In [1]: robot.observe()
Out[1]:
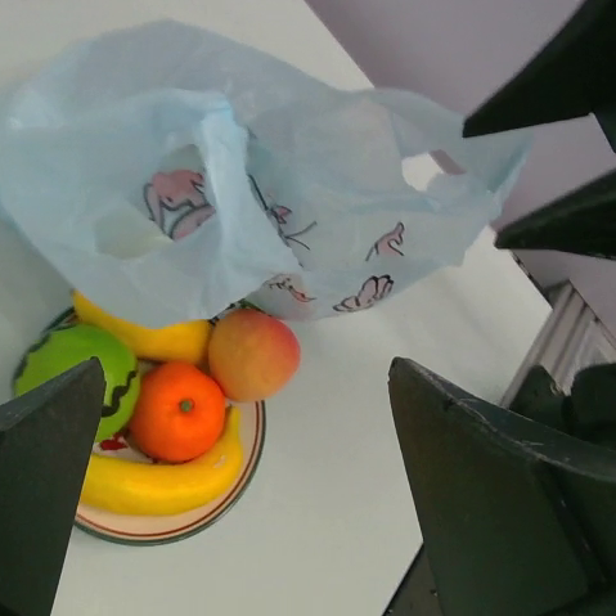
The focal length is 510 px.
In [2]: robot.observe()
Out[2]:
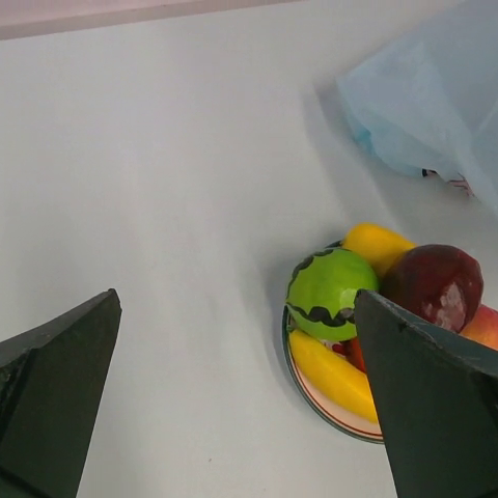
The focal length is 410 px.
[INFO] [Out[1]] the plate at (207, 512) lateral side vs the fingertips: Left
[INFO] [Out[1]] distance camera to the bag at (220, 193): 0.216 m
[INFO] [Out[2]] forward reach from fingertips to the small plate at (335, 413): 0.033 m
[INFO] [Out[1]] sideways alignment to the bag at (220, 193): 0.008 m left
